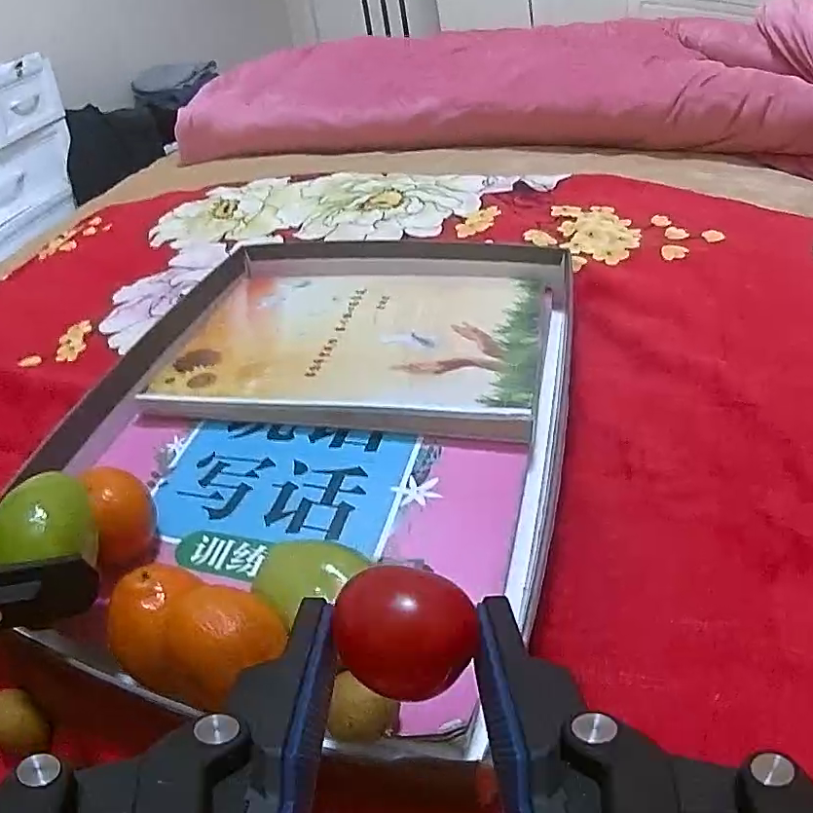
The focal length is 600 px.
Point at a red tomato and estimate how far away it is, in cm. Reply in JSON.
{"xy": [406, 629], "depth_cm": 10.5}
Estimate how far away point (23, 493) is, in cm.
17.2
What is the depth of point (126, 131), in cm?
139.9
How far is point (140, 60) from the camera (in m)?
1.832
